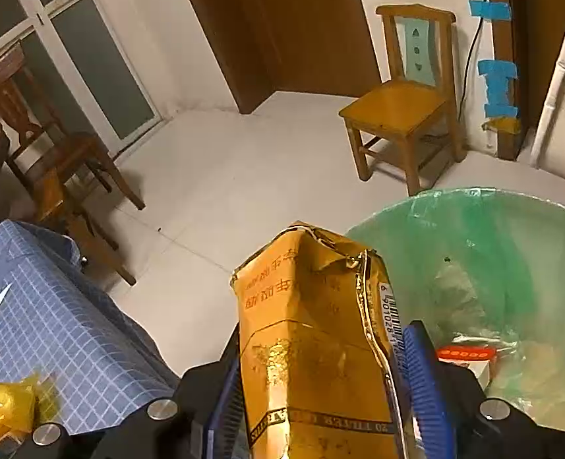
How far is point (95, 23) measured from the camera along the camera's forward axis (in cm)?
189.4

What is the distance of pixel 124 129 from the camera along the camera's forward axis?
7.491 feet

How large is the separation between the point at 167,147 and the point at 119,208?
46.5 centimetres

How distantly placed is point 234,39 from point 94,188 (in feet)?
3.57

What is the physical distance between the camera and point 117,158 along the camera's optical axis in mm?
2264

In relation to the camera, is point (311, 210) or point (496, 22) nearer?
point (496, 22)

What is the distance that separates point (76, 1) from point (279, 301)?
239.0 centimetres

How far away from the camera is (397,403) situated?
0.09 meters

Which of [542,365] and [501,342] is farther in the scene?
[501,342]

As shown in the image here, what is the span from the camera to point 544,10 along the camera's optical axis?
90.8cm

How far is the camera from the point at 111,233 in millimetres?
1717

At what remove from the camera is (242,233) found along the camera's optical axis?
140.9cm

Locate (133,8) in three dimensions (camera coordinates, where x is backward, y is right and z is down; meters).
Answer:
(-1.964, -0.886, -1.248)

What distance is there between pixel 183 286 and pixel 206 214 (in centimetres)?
34.2

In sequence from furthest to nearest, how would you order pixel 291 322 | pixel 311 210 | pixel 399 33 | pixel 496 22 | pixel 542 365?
pixel 311 210, pixel 399 33, pixel 496 22, pixel 542 365, pixel 291 322

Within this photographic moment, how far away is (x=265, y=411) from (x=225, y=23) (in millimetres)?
1979

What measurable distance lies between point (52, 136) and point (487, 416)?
218.5cm

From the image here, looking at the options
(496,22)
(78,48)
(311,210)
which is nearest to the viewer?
(496,22)

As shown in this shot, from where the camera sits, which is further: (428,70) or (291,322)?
(428,70)

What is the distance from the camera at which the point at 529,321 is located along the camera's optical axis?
0.884 feet

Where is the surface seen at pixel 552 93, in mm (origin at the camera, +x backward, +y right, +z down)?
(-91, 75, -39)

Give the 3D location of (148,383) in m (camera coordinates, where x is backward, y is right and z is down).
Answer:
(-0.244, -0.090, 0.100)

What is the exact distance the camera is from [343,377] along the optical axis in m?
0.08
